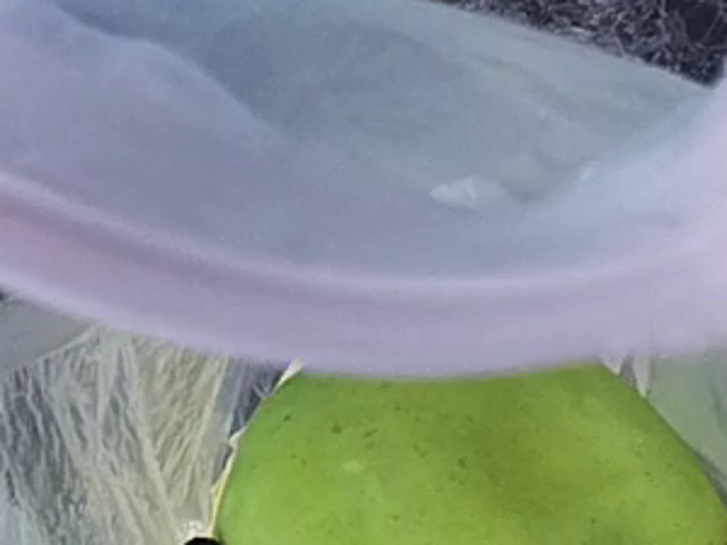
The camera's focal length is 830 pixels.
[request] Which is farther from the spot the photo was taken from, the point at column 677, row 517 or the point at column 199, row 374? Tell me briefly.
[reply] Looks like the point at column 199, row 374.
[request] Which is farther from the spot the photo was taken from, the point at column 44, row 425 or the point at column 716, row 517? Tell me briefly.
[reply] Looks like the point at column 44, row 425.
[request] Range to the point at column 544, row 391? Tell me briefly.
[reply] It's roughly 9.5cm from the lens.
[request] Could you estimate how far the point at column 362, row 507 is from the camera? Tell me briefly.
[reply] Estimated at 8.5cm.
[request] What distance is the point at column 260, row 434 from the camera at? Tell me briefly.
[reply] The camera is 10.0cm from the point at column 260, row 434.
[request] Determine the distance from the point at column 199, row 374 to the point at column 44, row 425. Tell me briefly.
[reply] Around 9.4cm.
